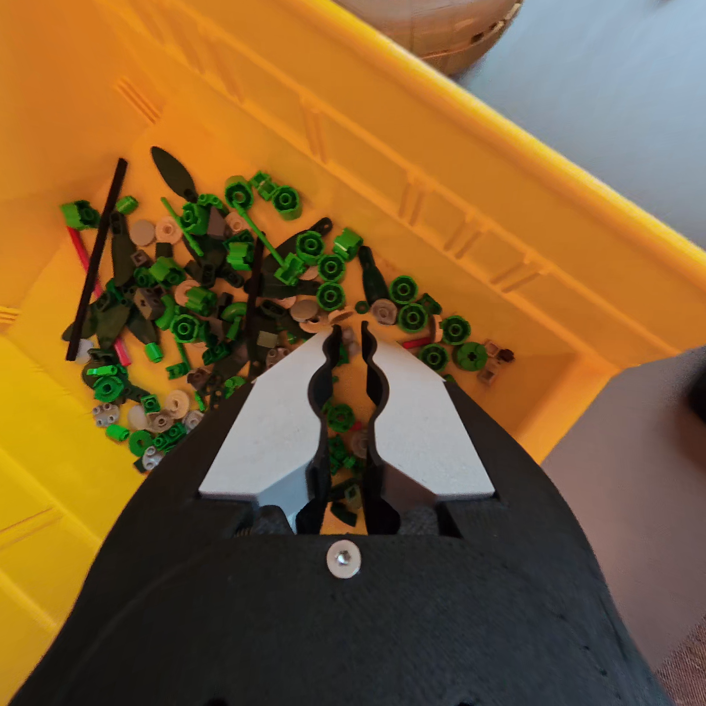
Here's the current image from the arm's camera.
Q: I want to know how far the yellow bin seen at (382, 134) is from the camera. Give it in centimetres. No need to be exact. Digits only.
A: 9
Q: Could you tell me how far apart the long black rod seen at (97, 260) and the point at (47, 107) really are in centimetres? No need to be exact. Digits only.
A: 7
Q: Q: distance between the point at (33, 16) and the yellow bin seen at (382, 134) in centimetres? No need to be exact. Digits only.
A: 17
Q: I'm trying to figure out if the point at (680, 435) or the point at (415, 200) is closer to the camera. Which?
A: point at (415, 200)
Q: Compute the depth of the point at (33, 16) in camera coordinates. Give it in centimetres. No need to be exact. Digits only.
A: 13
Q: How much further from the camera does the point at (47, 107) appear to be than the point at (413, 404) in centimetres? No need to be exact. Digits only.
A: 6
